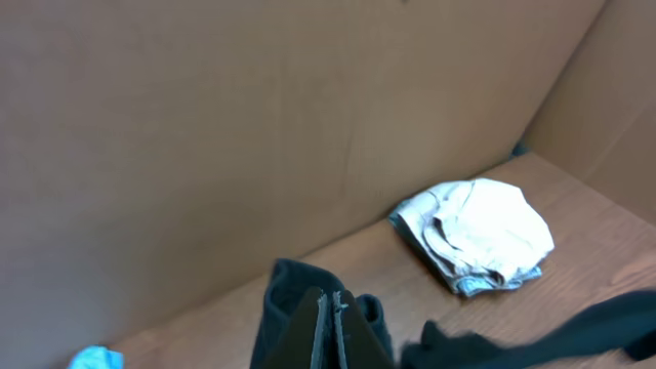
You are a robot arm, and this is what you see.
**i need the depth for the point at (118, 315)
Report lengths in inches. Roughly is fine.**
21

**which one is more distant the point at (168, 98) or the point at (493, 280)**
point at (493, 280)

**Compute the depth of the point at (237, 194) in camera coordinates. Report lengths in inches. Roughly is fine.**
20

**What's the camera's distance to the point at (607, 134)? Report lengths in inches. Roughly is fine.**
32

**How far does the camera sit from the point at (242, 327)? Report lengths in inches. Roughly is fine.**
25

